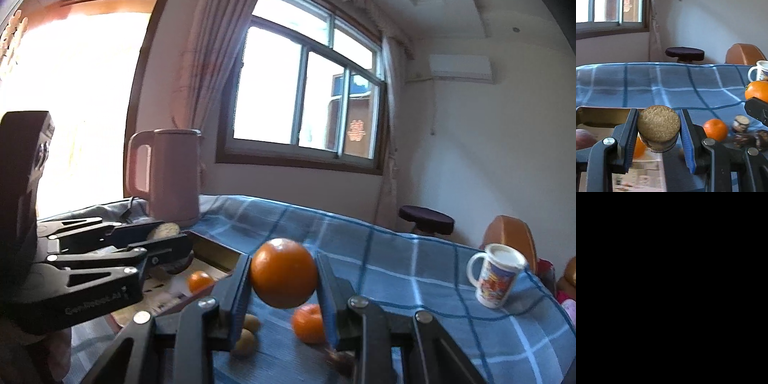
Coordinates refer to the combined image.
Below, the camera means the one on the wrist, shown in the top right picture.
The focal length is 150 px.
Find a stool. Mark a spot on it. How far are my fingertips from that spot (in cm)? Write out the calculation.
Where the fingertips would meet: at (656, 113), depth ≈ 13.1 cm
Stool: at (684, 54), depth ≈ 214.5 cm
Forward = object depth - fingertip depth = 214.5 - 13.1 = 201.4 cm
Right of the fingertips ≈ 40.1 cm
Down from the fingertips ≈ -32.9 cm
Total distance = √(forward² + right² + down²) = √(201.4² + 40.1² + (-32.9)²) = 208.0 cm
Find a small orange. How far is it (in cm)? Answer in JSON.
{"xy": [640, 147], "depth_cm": 20.0}
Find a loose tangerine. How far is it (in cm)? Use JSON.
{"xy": [715, 128], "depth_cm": 22.7}
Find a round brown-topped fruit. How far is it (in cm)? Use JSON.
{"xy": [657, 124], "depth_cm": 10.6}
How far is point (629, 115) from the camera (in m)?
0.106
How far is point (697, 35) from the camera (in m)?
2.517
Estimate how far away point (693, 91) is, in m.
0.429
